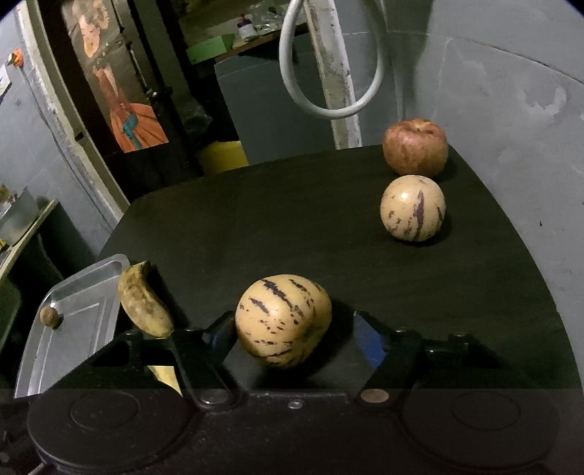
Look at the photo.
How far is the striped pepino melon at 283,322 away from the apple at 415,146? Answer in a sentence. It's about 19.4 centimetres.
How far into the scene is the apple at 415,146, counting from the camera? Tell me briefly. Approximately 21.9 centimetres.
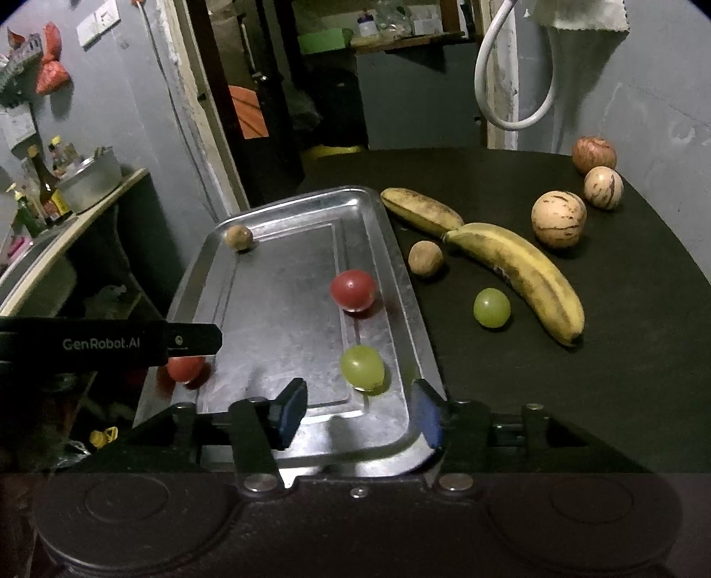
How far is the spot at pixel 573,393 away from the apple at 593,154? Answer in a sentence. It's about 33.6 centimetres.
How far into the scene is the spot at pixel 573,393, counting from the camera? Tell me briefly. Approximately 17.3 centimetres.
